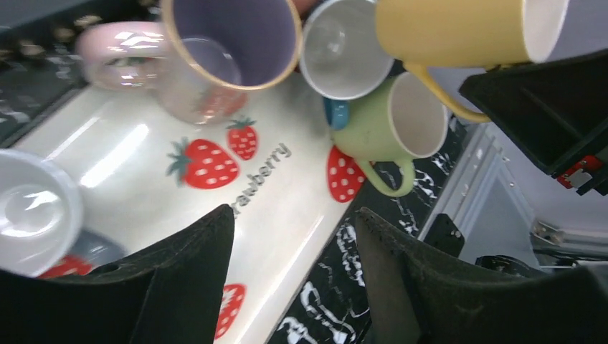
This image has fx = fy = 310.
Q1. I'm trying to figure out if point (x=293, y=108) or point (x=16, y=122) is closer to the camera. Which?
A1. Point (x=16, y=122)

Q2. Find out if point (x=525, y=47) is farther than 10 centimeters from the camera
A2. Yes

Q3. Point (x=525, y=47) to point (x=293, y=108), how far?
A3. 21.6 centimeters

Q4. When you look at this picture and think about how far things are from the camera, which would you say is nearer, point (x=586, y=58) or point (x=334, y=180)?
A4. Point (x=586, y=58)

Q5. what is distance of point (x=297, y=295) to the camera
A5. 33.2 centimeters

